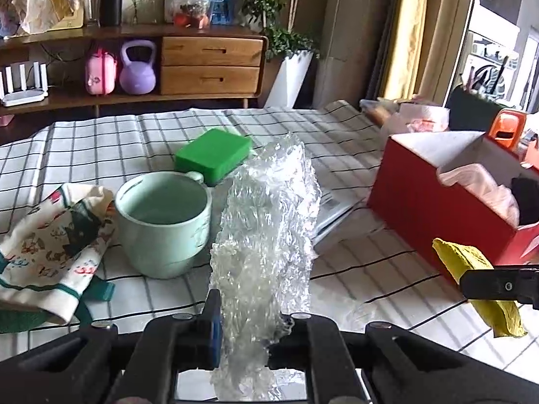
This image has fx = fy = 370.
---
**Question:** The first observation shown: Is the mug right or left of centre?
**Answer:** left

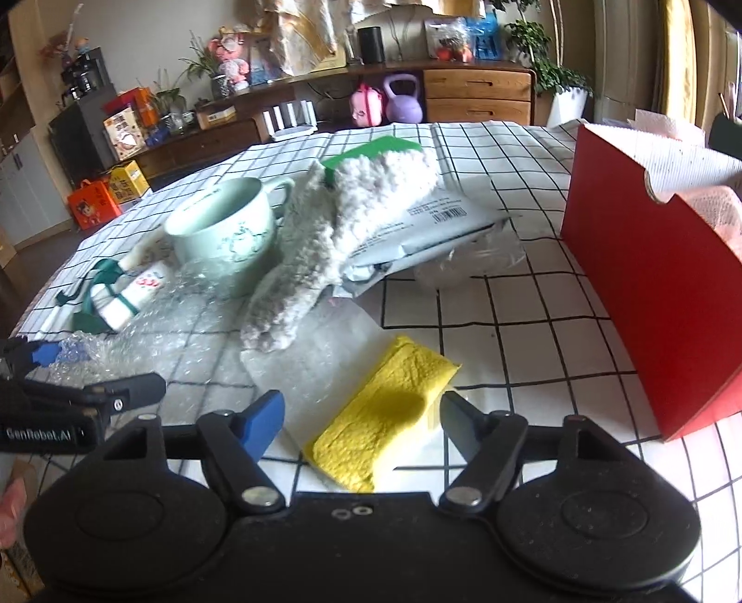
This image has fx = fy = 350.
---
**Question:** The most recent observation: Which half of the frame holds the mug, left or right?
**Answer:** left

